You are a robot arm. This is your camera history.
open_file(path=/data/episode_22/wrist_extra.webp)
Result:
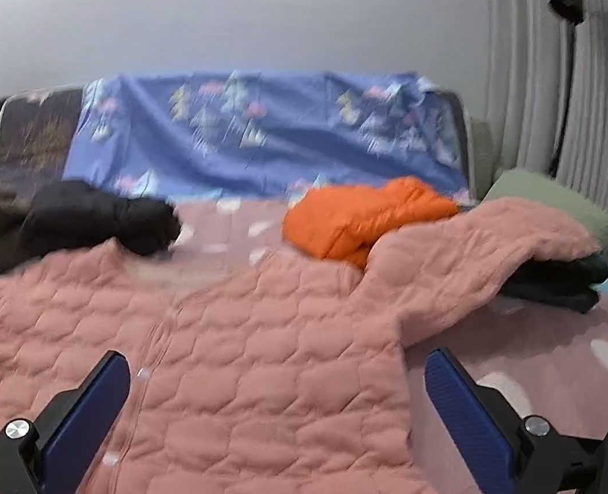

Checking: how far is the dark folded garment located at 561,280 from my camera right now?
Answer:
I'd say 404 millimetres.
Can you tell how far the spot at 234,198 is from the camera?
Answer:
Looks like 1078 millimetres.
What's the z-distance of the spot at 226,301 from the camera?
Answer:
I'd say 394 millimetres.
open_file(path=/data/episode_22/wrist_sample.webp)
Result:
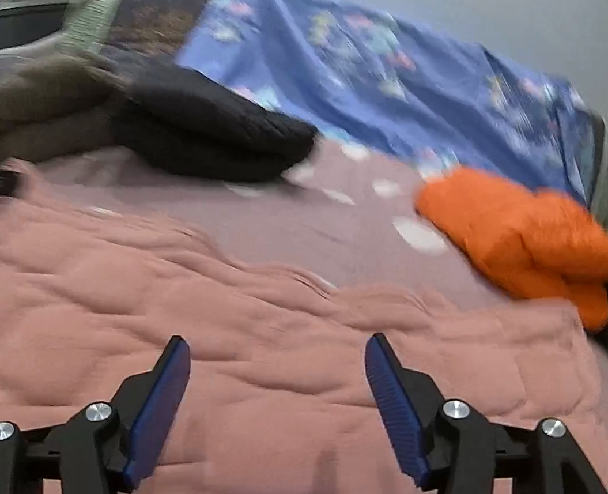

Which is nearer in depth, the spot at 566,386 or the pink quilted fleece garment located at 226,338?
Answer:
The pink quilted fleece garment located at 226,338, it seems.
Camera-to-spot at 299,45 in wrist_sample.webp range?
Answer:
989 millimetres, roughly.
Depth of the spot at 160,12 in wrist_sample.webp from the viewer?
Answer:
The depth is 1033 millimetres.
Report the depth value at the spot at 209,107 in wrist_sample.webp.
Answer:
373 millimetres, roughly.
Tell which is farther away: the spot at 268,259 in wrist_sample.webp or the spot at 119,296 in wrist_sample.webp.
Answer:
Looks like the spot at 268,259 in wrist_sample.webp.
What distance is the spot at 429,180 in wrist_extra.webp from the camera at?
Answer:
Approximately 1203 millimetres.
